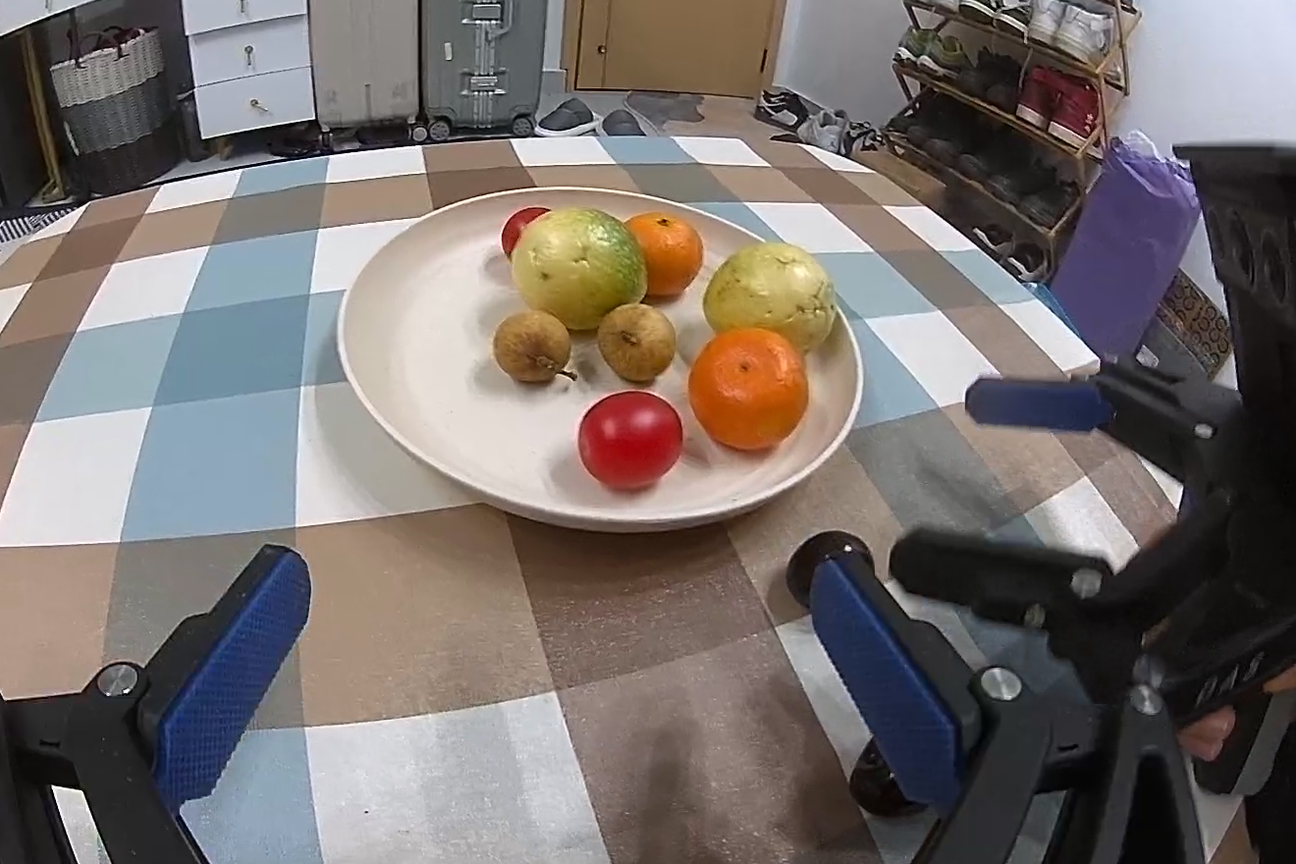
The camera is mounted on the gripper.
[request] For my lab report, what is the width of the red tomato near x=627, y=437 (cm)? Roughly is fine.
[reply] 3 cm
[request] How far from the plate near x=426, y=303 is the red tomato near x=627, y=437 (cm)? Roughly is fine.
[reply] 12 cm
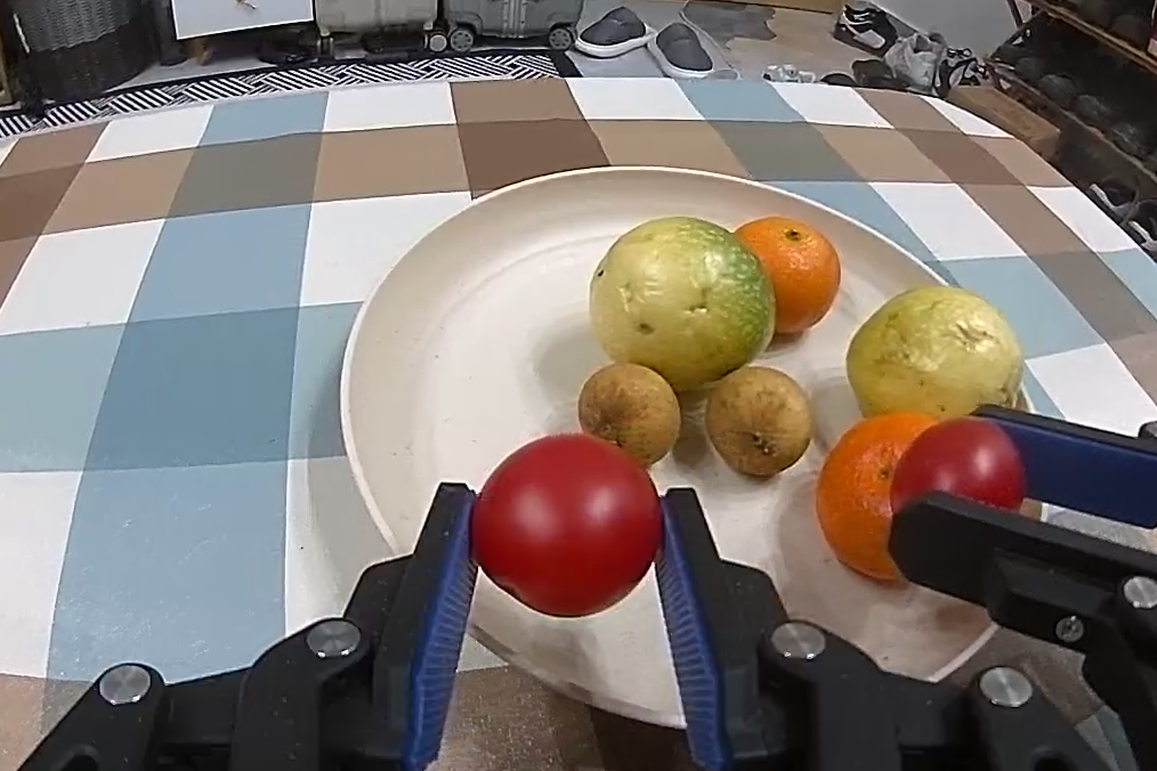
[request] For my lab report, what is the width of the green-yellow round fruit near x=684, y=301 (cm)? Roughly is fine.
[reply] 5 cm
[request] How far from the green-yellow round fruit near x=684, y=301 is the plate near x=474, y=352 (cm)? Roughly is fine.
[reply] 7 cm
